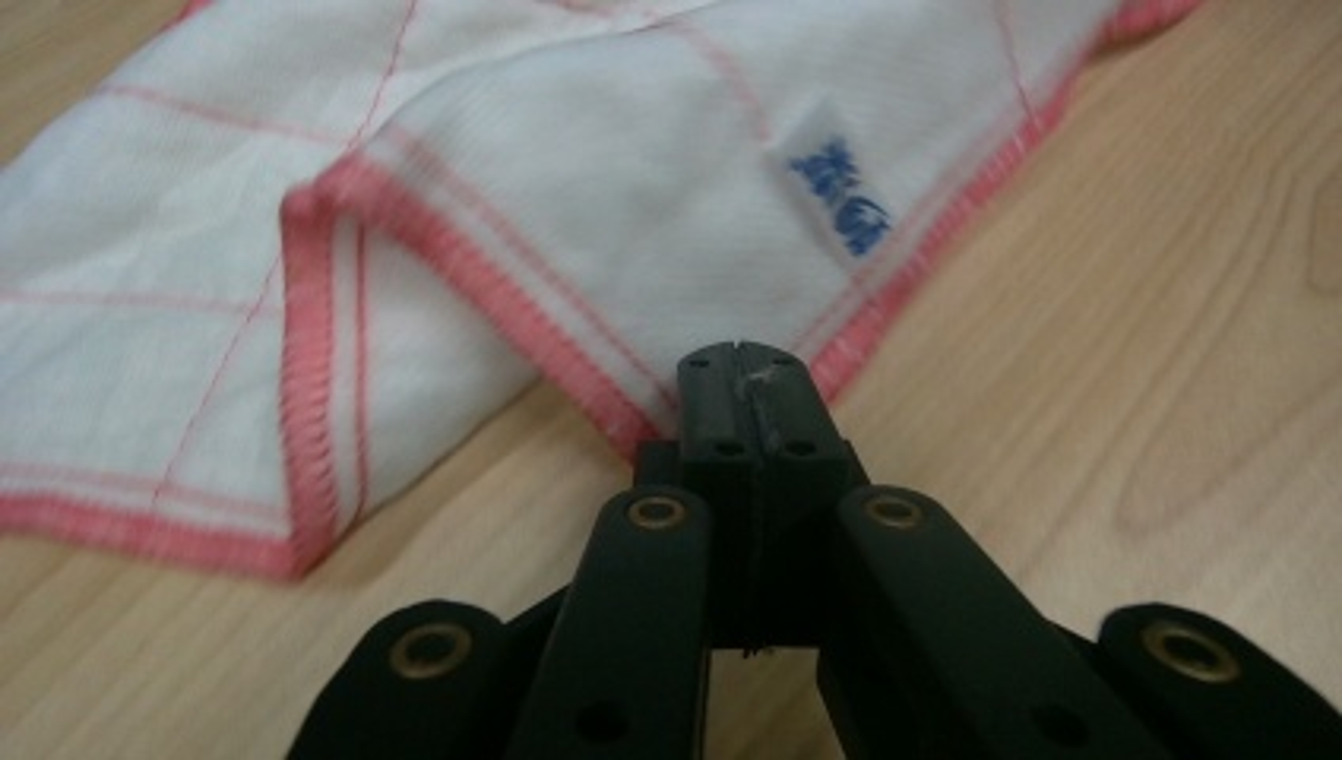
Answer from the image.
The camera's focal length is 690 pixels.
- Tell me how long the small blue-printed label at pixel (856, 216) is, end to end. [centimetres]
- About 2.5 cm.
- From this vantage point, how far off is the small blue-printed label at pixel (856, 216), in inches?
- About 4.5 in.
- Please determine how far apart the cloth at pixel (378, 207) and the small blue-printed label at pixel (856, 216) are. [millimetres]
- About 75 mm.
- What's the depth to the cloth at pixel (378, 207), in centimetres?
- About 10.0 cm.
